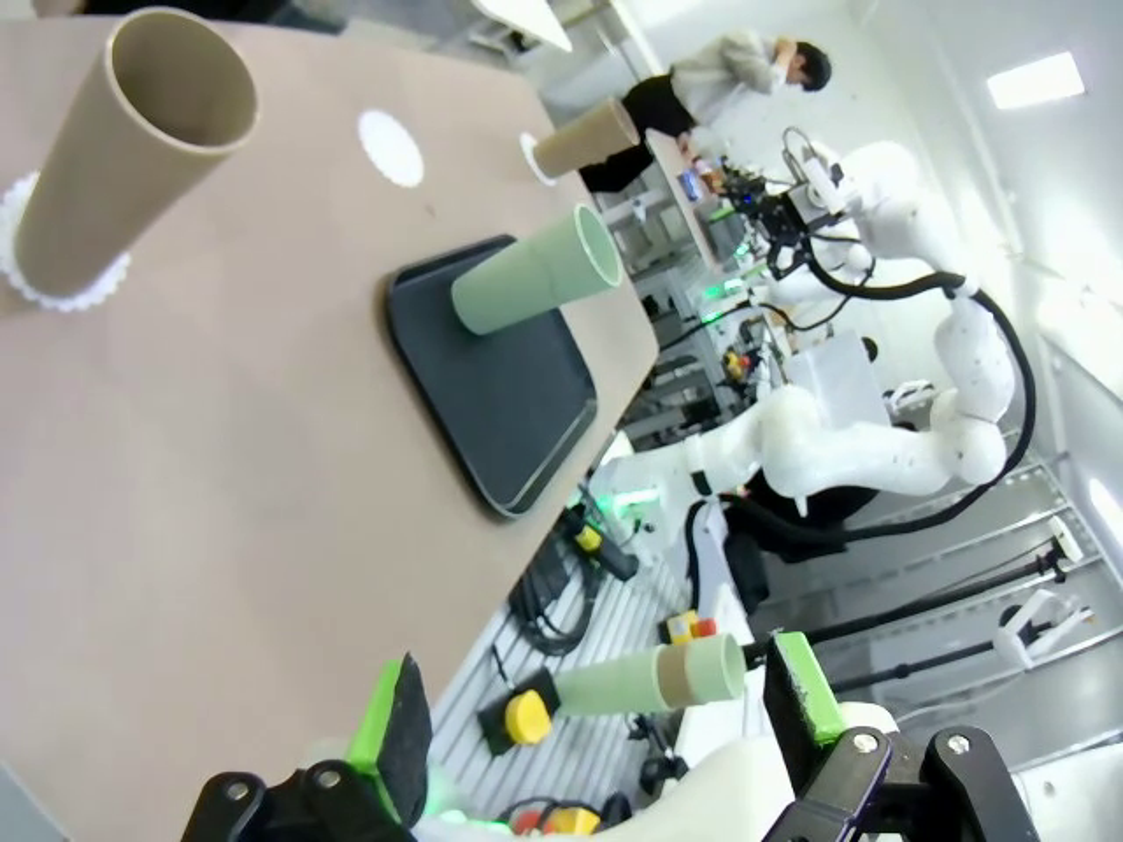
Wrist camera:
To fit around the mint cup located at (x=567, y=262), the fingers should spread 7.3 centimeters.
